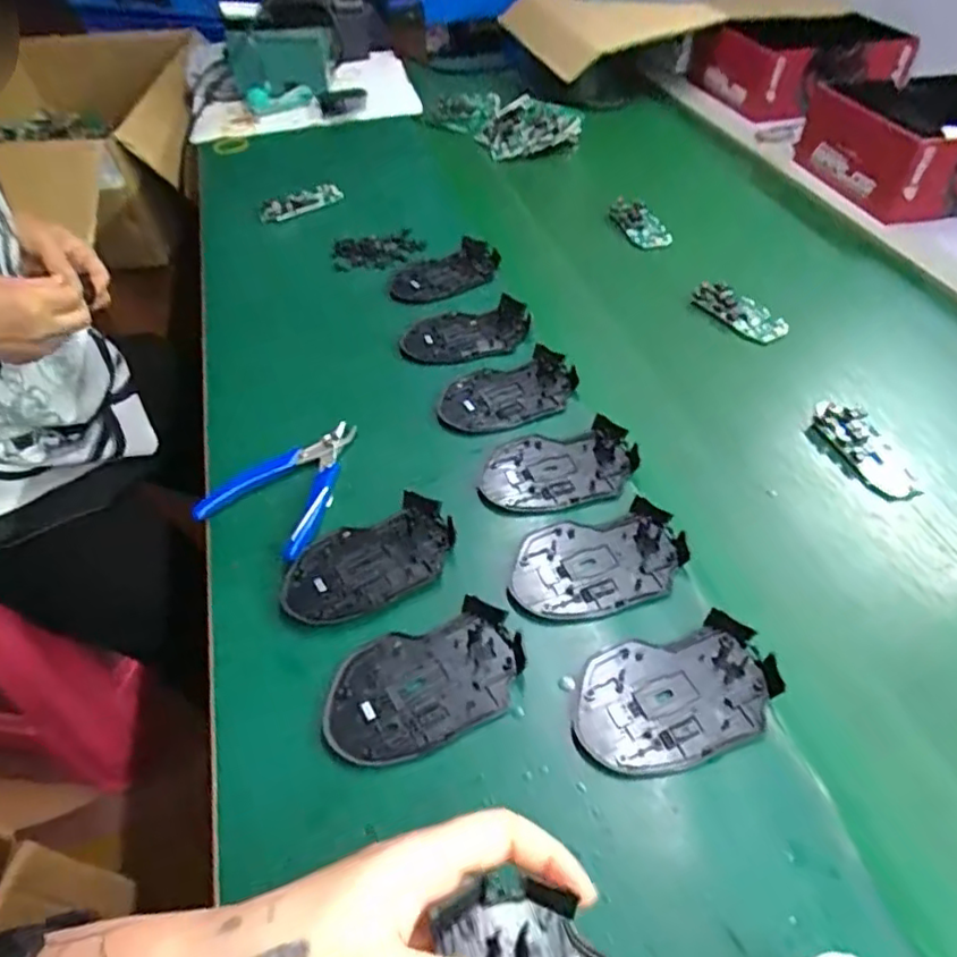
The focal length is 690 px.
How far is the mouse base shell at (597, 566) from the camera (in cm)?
44.3
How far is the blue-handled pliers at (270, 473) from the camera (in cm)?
50.3
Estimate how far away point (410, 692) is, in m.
0.384
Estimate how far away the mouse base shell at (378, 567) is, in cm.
44.9
